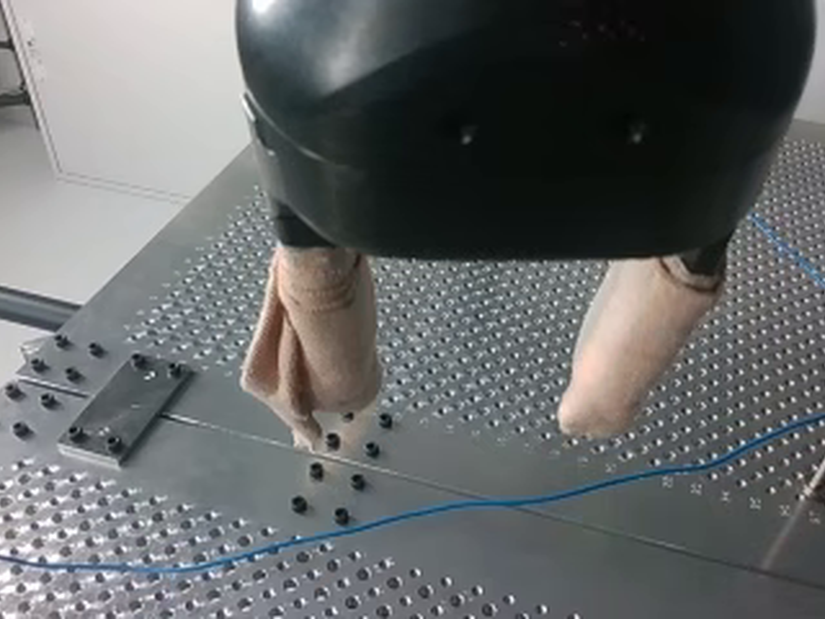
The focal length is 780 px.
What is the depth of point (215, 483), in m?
0.534
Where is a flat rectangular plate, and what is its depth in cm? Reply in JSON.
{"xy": [119, 408], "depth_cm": 57.5}
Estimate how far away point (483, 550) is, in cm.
50.8
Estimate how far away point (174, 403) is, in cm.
58.6
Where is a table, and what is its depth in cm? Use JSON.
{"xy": [501, 321], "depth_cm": 68.7}
